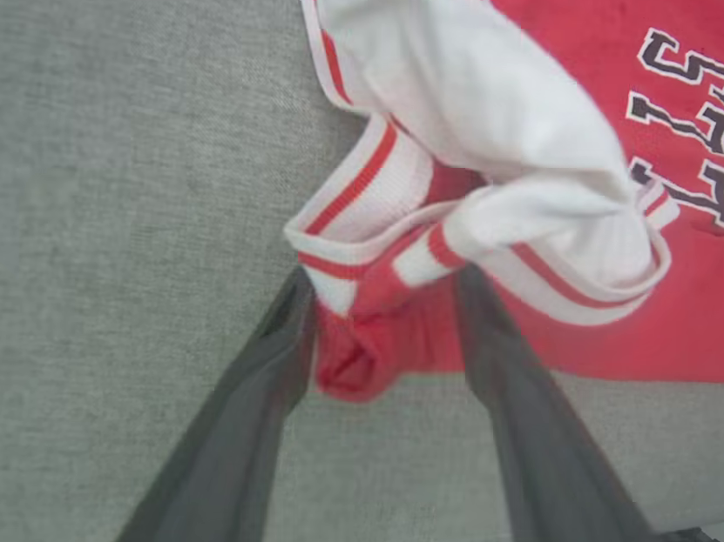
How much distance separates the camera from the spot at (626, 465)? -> The spot at (626, 465) sits about 17.2 centimetres away.
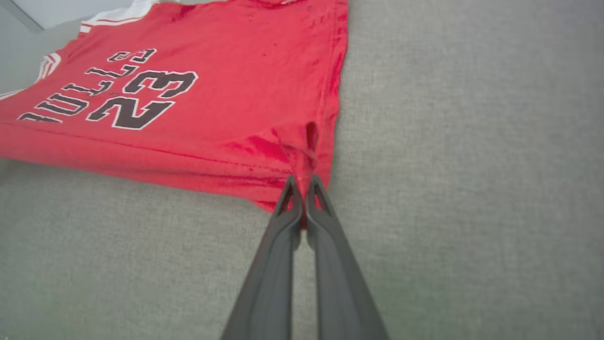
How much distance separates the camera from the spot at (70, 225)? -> The spot at (70, 225) sits about 19.2 centimetres away.
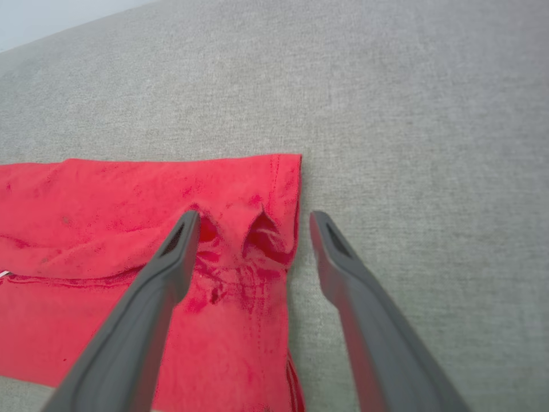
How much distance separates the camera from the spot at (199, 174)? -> The spot at (199, 174) sits about 17.1 centimetres away.
